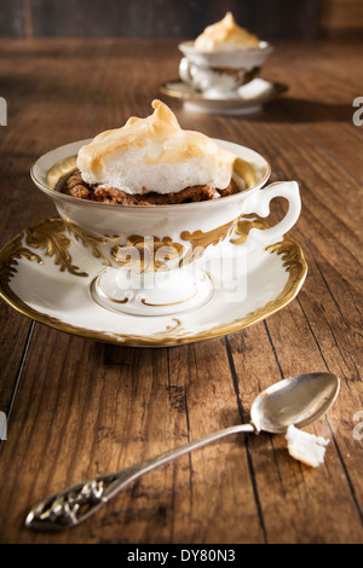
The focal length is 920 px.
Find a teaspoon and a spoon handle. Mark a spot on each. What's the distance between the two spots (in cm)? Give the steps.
Teaspoon: pixel (263, 416), depth ≈ 39.2 cm
Spoon handle: pixel (105, 488), depth ≈ 35.8 cm
Difference across the image ≈ 6.8 cm
Depth difference = 39.2 − 35.8 = 3.4 cm
Total distance = √(difference across the image² + depth difference²) = √(6.8² + 3.4²) = 7.6 cm
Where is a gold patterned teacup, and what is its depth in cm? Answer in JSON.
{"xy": [161, 232], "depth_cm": 43.7}
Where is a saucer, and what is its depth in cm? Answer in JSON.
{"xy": [226, 104], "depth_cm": 84.8}
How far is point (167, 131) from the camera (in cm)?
44.8
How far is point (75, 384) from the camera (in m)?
0.412
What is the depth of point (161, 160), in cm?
44.1
